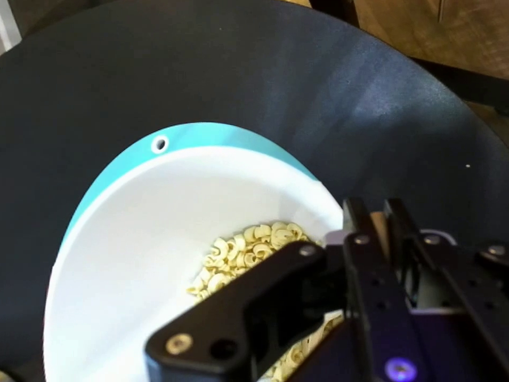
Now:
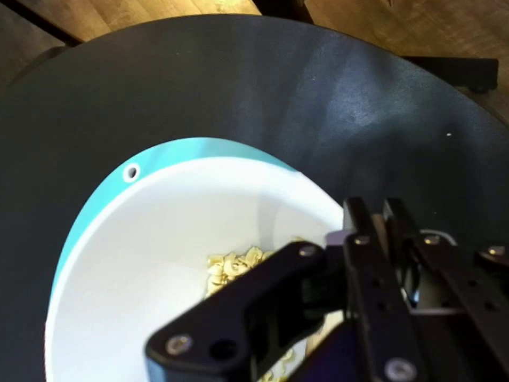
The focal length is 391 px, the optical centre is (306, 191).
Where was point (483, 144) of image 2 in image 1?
[496, 183]
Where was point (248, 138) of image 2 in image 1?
[271, 127]
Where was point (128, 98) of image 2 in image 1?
[162, 62]
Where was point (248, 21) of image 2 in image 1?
[293, 10]
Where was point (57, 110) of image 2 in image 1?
[92, 59]
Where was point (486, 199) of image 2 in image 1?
[487, 235]
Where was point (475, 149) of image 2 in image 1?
[487, 186]
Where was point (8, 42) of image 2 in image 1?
out of view
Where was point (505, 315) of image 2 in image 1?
on the gripper
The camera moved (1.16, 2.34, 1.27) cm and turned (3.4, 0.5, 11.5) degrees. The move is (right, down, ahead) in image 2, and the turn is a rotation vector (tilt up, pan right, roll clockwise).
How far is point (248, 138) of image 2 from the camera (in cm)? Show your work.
Same point in image 1: (271, 127)
Lens distortion: small
Without the rotation = (271, 127) rotated by (-3.4, -0.5, -11.5) degrees = (258, 159)
Disparity in y = 159 − 138 = 21 px
Pixels from centre = 159 − 191 = -32 px
Depth = (focal length × move down − pixels from centre × move ahead) / disparity = (391 × 2.34 − (-32) × 1.27) / 21 = (914.94 − (-40.64)) / 21 = 955.58 / 21 = 45.5 cm
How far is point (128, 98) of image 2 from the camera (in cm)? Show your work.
Same point in image 1: (162, 62)
Lens distortion: small
Without the rotation = (162, 62) rotated by (-3.4, -0.5, -11.5) degrees = (140, 118)
Disparity in y = 118 − 98 = 20 px
Pixels from centre = 118 − 191 = -73 px
Depth = (focal length × move down − pixels from centre × move ahead) / disparity = (391 × 2.34 − (-73) × 1.27) / 20 = (914.94 − (-92.71)) / 20 = 1007.65 / 20 = 50.4 cm
